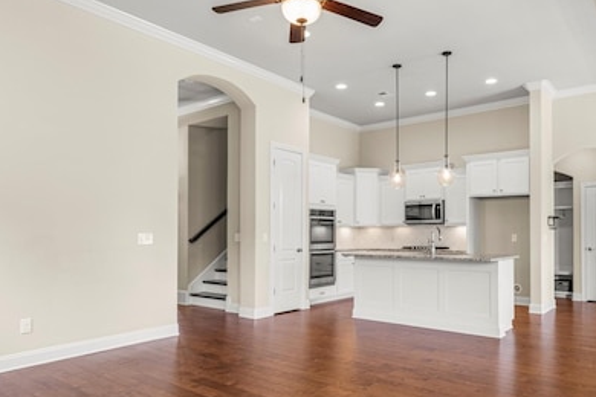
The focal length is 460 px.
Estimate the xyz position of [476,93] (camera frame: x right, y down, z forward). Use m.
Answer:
(2.98, -1.73, 7.42)

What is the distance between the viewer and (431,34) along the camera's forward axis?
5290mm

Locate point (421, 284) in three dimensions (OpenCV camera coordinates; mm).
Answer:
(1610, 1127, 5740)

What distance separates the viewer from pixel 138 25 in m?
5.29

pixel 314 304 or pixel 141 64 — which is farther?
pixel 314 304

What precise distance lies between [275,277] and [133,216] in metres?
2.42

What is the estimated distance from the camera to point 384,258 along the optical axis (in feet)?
20.1

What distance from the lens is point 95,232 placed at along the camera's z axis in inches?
192

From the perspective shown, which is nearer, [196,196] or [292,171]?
[292,171]

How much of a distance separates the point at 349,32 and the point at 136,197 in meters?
3.04

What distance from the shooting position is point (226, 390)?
3552 millimetres

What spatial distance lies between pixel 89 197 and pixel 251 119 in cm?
263

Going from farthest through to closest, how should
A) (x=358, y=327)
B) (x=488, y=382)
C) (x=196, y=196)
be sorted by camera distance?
(x=196, y=196) > (x=358, y=327) > (x=488, y=382)

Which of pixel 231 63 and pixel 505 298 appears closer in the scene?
pixel 505 298

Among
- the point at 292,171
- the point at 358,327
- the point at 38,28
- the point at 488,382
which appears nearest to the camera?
the point at 488,382

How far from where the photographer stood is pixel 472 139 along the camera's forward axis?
818 centimetres

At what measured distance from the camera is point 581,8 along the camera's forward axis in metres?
4.48

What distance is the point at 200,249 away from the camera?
8.36 m

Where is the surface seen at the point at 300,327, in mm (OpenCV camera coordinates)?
(46, 1677, 5827)

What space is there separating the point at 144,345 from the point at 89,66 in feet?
9.75

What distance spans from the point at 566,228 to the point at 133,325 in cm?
779

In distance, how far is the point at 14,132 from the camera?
4.39m

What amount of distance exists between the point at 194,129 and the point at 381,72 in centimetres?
368
